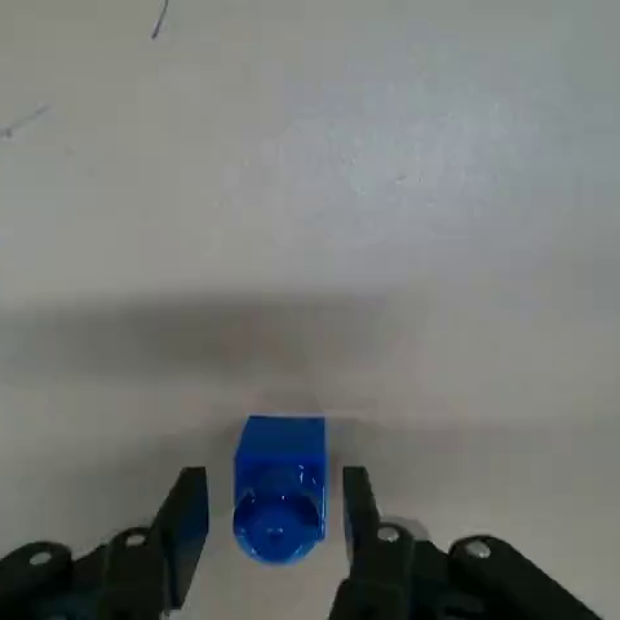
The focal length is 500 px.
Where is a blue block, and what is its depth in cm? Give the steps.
Pixel: (279, 488)
Edges: (235, 488), (326, 490)
Size in the image = √((326 − 235)² + (490 − 488)²) = 91 px
True size ≈ 2.9 cm
Distance from the camera = focal length × true size / size in the image = 500 × 2.9 / 91 = 15.9 cm
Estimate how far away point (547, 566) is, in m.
0.20
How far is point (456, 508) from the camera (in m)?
0.20
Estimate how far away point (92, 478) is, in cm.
20.2
